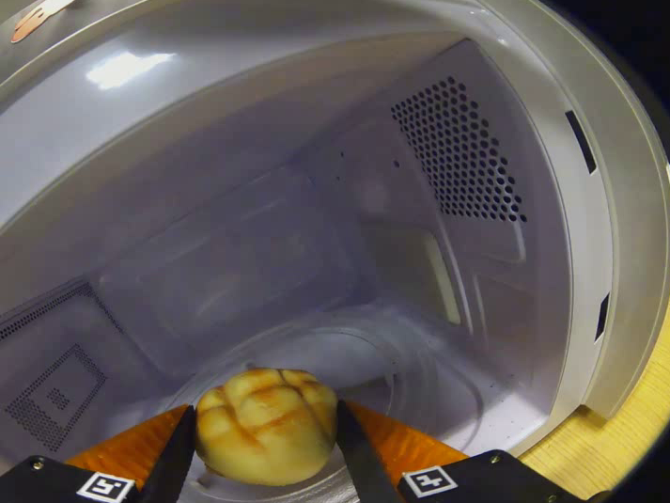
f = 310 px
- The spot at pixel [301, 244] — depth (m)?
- I'd say 0.281 m.
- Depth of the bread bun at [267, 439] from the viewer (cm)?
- Approximately 9.5 cm.
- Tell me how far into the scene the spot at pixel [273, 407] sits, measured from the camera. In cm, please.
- It's 10.5 cm away.
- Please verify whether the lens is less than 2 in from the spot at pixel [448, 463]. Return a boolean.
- false
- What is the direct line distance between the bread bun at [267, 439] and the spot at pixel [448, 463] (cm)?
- roughly 7.0 cm
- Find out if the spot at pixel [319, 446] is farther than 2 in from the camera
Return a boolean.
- true
